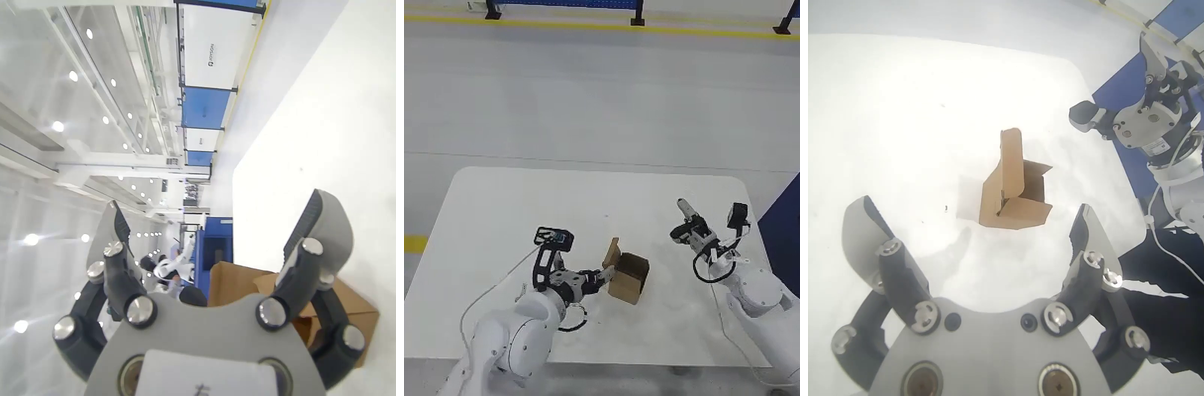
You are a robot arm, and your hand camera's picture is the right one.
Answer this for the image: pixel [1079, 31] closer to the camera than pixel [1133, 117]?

no

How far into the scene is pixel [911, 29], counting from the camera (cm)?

121.4

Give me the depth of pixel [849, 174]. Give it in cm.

25.1

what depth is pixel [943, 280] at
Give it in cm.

26.8

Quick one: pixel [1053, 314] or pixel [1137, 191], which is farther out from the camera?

pixel [1137, 191]

